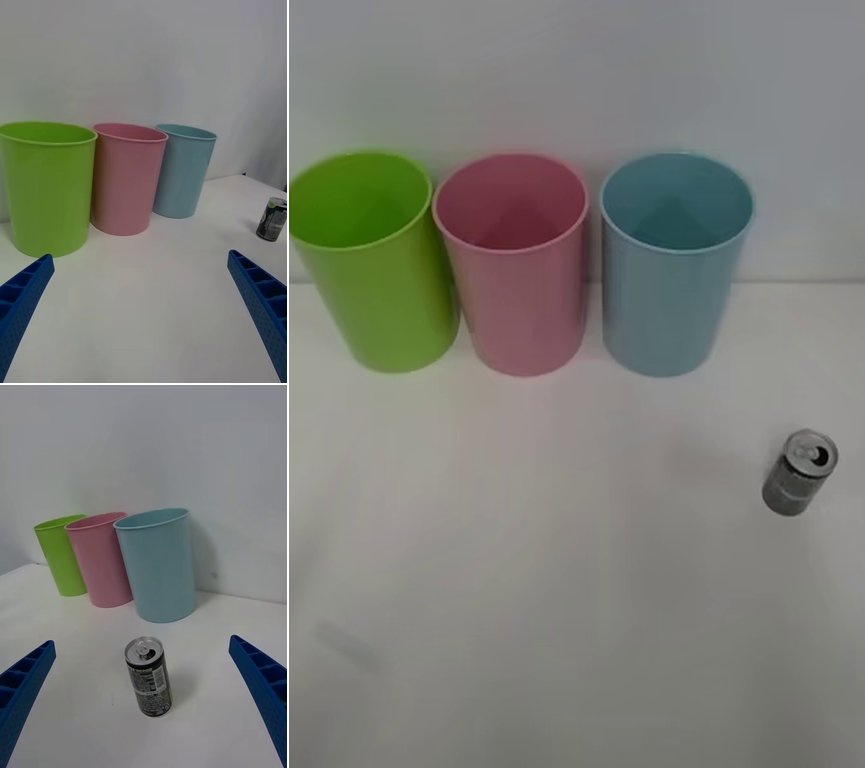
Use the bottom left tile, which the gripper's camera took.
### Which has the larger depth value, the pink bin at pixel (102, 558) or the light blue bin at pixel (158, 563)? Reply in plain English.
In this photo, of the pink bin at pixel (102, 558) and the light blue bin at pixel (158, 563), the more distant one is the pink bin.

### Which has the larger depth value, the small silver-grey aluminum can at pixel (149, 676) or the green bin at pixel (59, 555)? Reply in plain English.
In this photo, of the small silver-grey aluminum can at pixel (149, 676) and the green bin at pixel (59, 555), the more distant one is the green bin.

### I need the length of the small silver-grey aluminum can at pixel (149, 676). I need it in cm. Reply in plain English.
The actual length of the small silver-grey aluminum can at pixel (149, 676) is close to 11.3cm.

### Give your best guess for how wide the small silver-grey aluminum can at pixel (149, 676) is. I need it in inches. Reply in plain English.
The true width of the small silver-grey aluminum can at pixel (149, 676) is 1.9in.

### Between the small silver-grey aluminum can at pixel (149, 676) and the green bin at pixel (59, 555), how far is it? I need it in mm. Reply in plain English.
The 3D distance between the green bin at pixel (59, 555) and the small silver-grey aluminum can at pixel (149, 676) comes to 492mm.

